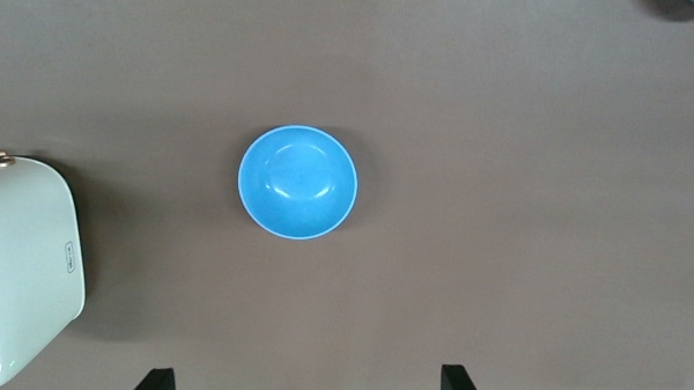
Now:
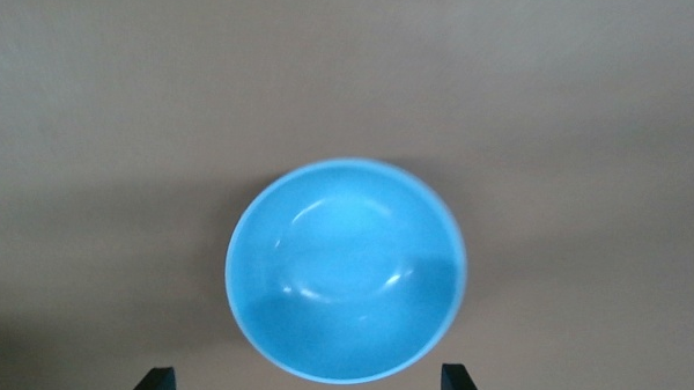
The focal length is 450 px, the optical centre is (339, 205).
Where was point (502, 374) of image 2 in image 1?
[381, 255]
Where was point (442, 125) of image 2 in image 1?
[363, 114]
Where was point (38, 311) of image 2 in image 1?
[134, 182]
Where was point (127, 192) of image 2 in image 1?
[191, 125]
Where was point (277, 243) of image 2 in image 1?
[266, 163]
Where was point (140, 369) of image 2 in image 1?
[184, 222]
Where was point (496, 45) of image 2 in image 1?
[396, 76]
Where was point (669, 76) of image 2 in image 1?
[488, 105]
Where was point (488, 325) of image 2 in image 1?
[376, 227]
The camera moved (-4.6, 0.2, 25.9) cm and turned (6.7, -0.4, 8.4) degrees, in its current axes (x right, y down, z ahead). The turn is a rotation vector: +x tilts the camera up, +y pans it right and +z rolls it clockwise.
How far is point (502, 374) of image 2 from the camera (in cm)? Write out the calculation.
In image 1: (381, 255)
Lens distortion: small
Corrected for the turn = (381, 255) rotated by (-6.7, 0.4, -8.4) degrees = (396, 302)
Shift in x = 396 − 502 = -106 px
Pixels from centre = 396 − 339 = 57 px
Depth = (focal length × move right − pixels from centre × move ahead) ÷ shift = (450 × (-4.6) − 57 × 25.9) ÷ (-106) = (-2070 − 1476.3) ÷ (-106) = -3546.3 ÷ (-106) = 33.5 cm
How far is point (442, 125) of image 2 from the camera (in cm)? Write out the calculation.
In image 1: (363, 114)
Lens distortion: small
Corrected for the turn = (363, 114) rotated by (-6.7, 0.4, -8.4) degrees = (356, 165)
Shift in x = 356 − 442 = -86 px
Pixels from centre = 356 − 339 = 17 px
Depth = (focal length × move right − pixels from centre × move ahead) ÷ shift = (450 × (-4.6) − 17 × 25.9) ÷ (-86) = (-2070 − 440.3) ÷ (-86) = -2510.3 ÷ (-86) = 29.2 cm
